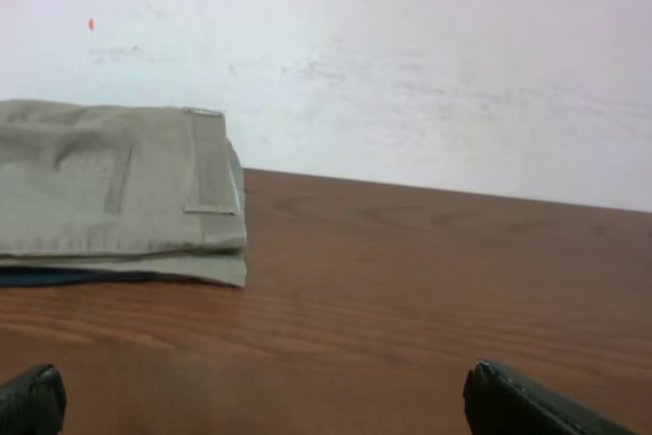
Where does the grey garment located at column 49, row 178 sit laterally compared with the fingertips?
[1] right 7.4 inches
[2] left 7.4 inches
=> 2
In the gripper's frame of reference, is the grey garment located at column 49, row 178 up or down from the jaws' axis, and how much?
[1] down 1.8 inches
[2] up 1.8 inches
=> 1
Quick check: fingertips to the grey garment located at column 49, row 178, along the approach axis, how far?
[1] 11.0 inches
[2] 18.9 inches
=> 1
